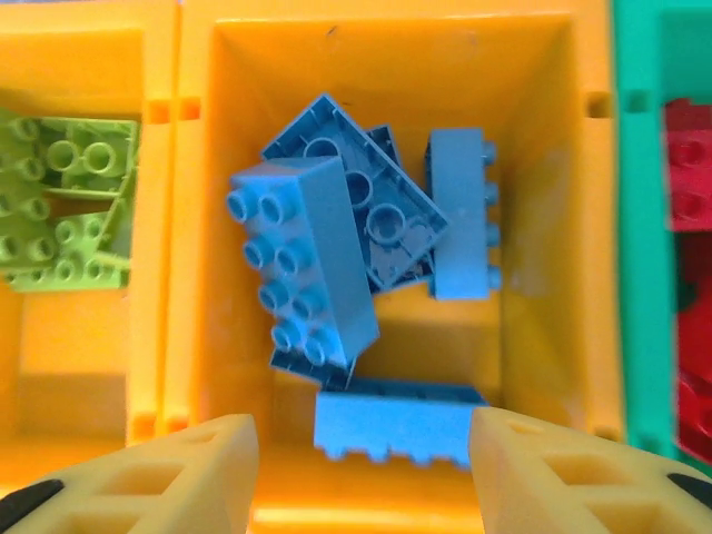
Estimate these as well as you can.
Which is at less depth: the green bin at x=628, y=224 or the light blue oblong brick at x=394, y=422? the green bin
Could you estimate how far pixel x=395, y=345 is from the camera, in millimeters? 187 millimeters
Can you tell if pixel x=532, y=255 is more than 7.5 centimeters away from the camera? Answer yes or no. yes
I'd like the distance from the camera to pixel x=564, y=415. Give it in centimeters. 12.2 centimeters
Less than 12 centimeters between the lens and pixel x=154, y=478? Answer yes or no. yes
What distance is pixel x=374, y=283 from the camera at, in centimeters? 15.1 centimeters
